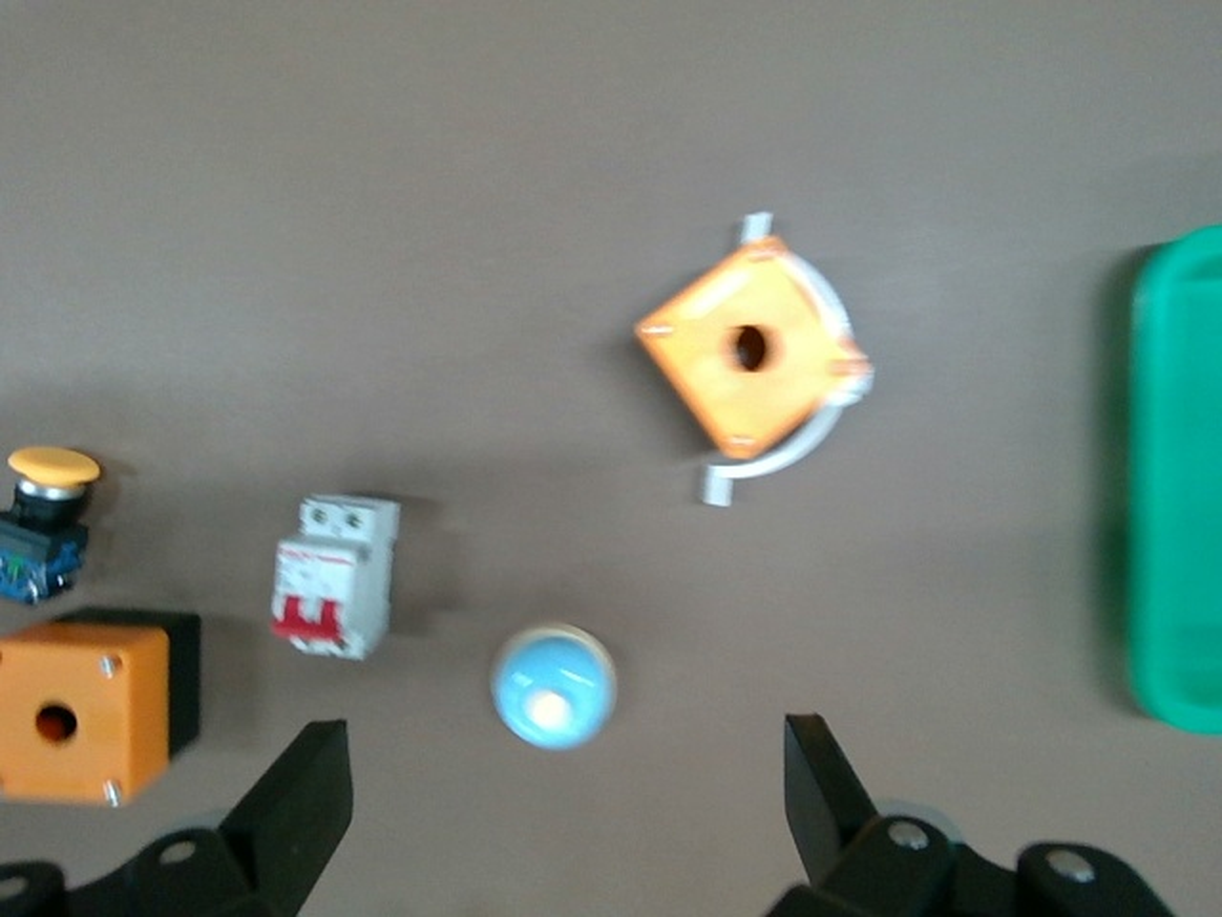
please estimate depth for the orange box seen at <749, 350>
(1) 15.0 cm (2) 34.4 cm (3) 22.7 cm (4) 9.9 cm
(2) 34.4 cm
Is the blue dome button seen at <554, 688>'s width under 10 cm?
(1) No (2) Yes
(2) Yes
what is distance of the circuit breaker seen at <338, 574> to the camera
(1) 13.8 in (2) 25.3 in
(1) 13.8 in
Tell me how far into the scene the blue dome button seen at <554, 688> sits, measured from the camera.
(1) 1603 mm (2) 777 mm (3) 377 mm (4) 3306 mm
(3) 377 mm
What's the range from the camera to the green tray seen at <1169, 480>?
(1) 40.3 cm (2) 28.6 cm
(1) 40.3 cm
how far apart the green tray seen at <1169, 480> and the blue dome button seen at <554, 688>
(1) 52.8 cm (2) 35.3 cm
(2) 35.3 cm
